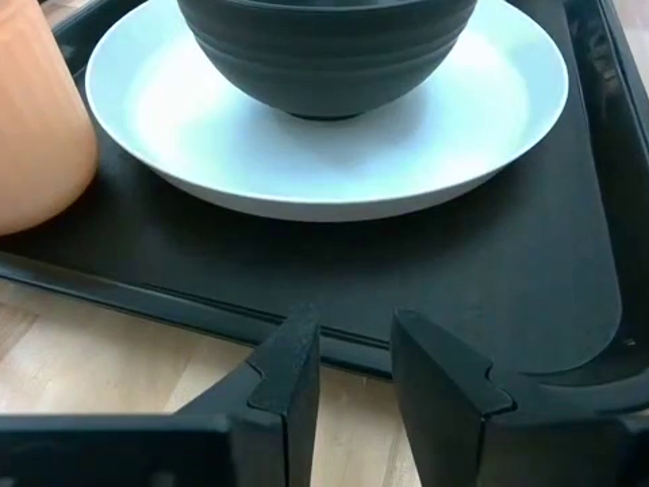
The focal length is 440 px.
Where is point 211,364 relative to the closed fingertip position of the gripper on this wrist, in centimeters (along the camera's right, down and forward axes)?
(-4.7, 2.2, 4.2)

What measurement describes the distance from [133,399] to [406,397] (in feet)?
0.320

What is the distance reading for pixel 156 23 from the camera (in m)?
0.279

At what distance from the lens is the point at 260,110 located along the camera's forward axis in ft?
0.791

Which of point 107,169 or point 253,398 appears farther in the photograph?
point 107,169

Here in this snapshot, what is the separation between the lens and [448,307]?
0.166 meters

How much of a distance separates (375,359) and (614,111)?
0.651 feet

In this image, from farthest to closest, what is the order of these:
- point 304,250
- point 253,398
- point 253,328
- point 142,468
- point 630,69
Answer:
point 630,69 → point 304,250 → point 253,328 → point 253,398 → point 142,468

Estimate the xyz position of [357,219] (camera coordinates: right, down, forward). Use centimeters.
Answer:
(1.3, -1.0, 17.9)

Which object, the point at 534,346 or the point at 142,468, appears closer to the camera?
the point at 142,468

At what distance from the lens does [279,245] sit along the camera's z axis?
185 millimetres

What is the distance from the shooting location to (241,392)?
0.208ft

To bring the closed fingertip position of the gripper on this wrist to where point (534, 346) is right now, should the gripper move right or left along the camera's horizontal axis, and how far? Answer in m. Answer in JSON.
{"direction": "right", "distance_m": 0.067}

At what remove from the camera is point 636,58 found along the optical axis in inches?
11.07

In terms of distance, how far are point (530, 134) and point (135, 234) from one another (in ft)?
0.607

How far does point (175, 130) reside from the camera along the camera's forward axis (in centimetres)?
22.6

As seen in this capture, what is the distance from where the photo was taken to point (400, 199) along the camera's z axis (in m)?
0.168

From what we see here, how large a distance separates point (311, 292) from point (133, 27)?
0.685 ft

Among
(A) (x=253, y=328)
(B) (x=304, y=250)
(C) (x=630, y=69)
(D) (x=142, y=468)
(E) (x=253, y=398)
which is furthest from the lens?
(C) (x=630, y=69)

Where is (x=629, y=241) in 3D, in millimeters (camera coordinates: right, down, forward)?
(128, -1, 185)

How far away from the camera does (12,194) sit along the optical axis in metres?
0.170

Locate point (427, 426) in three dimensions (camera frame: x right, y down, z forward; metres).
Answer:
(0.019, 0.034, 0.081)

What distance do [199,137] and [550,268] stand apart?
17.4 cm

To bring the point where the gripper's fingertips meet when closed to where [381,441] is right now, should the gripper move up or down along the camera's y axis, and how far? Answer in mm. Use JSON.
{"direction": "down", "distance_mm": 42}

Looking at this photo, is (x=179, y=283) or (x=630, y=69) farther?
(x=630, y=69)

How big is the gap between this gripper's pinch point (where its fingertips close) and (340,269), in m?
0.068

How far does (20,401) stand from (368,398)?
0.116 metres
